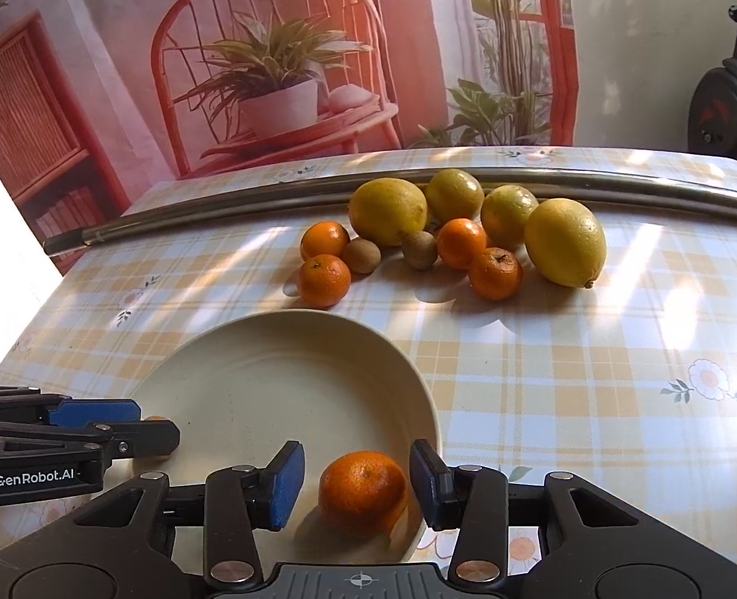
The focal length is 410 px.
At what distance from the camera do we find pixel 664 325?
0.224 meters

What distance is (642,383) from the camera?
0.199 meters

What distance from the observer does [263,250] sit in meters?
0.376

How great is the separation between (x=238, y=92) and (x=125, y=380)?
1.815 feet

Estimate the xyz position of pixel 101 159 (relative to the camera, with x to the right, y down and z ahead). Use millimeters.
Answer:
(-461, -262, 597)

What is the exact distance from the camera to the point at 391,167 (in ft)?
1.501

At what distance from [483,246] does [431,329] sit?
2.79 inches

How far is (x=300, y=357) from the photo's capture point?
254mm

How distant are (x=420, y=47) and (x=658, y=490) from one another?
809 millimetres

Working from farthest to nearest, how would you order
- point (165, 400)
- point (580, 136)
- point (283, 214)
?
point (580, 136)
point (283, 214)
point (165, 400)

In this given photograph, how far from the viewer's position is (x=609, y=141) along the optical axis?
1230mm

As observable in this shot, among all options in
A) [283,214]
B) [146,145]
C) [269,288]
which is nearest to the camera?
[269,288]

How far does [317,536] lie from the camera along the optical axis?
0.171 metres

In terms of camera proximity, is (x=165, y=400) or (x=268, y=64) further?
(x=268, y=64)

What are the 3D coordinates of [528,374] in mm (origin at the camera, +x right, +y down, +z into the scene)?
(92, 41, 224)

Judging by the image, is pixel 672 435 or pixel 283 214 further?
pixel 283 214

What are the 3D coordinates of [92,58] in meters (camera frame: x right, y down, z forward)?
(-0.441, -0.416, 0.490)

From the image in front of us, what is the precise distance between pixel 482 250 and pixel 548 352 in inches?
3.37

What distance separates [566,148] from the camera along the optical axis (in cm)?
43.9

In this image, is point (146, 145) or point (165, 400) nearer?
point (165, 400)

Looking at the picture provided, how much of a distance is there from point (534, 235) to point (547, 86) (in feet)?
2.627

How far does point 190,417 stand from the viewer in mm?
241

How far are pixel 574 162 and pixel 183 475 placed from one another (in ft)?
1.529
